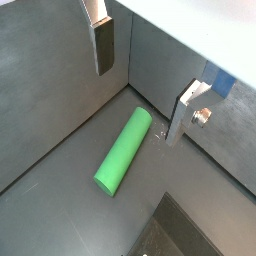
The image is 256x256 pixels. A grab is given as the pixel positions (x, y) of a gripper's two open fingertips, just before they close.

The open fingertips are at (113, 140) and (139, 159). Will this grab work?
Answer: Yes

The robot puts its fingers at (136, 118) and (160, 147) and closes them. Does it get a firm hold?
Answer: No

